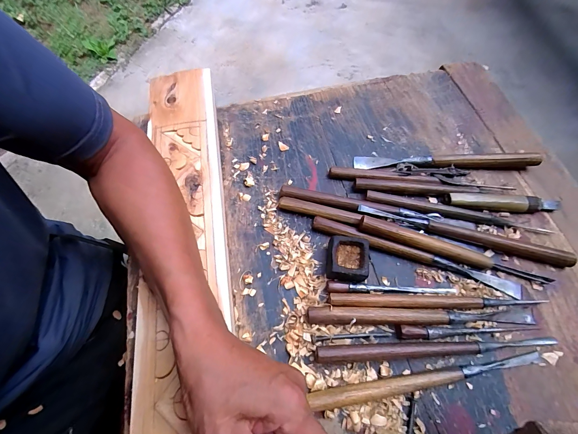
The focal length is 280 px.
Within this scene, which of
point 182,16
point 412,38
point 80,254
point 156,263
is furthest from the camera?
point 182,16

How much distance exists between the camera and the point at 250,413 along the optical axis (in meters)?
0.19

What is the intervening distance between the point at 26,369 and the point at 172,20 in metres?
1.58

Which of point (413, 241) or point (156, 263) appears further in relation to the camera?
point (413, 241)

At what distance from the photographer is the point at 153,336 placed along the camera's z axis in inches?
11.18

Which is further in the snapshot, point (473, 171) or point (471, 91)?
point (471, 91)

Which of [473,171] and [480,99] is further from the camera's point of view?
[480,99]

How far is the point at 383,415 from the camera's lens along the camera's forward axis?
0.884ft

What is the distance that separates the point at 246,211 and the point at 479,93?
1.399ft

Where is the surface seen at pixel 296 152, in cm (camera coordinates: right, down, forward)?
(1.2, -9.8, 42.0)

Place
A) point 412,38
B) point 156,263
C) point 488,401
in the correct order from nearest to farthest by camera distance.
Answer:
point 156,263
point 488,401
point 412,38

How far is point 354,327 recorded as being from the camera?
304mm

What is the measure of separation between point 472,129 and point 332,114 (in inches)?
8.47

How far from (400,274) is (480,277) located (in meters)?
0.09

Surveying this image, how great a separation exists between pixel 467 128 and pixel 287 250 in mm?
336

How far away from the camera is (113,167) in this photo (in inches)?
11.14

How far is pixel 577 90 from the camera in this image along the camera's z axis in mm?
1066

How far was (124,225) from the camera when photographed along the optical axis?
10.80 inches

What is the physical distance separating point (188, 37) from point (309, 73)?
2.087 feet

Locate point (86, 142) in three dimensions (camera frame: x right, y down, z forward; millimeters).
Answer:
(-197, -72, 267)

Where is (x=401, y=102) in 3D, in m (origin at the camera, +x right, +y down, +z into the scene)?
(0.185, -0.190, 0.457)

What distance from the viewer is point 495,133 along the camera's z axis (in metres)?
0.42

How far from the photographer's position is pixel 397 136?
42.5 cm
